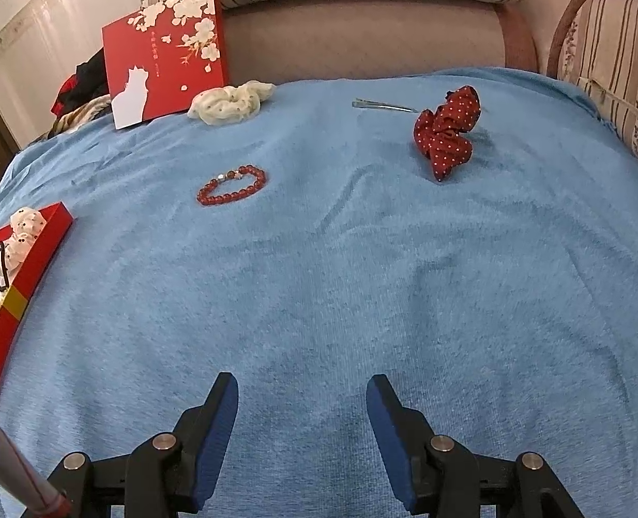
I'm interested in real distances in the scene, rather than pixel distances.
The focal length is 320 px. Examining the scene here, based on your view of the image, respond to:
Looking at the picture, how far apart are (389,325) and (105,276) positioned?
0.23 metres

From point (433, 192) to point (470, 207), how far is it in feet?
0.11

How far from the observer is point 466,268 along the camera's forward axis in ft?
0.63

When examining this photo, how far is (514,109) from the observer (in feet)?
1.19

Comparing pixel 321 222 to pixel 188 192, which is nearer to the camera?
pixel 321 222

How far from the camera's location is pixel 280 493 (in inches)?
4.49

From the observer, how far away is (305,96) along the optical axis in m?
0.43

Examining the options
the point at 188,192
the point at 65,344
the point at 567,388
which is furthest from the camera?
the point at 188,192

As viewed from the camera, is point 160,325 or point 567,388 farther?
point 160,325

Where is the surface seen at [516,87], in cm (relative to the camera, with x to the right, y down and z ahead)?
(35.3, -31.9, 42.6)

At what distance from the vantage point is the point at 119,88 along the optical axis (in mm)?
443

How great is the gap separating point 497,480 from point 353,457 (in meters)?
0.08

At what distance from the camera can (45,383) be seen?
0.16 meters

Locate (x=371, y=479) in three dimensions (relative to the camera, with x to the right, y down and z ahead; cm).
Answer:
(2.5, 9.7, 11.6)

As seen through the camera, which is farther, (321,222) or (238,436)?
(321,222)

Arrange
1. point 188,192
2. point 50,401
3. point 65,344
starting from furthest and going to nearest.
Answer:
point 188,192 > point 65,344 > point 50,401

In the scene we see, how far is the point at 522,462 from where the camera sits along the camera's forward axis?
0.06 meters

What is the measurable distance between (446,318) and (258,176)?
0.21 m

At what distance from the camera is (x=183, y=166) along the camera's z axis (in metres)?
0.32

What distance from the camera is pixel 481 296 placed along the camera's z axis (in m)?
0.17

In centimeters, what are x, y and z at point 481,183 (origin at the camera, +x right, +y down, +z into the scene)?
(14.3, -7.0, 25.0)

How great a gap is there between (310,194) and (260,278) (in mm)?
91

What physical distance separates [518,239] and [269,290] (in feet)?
0.60
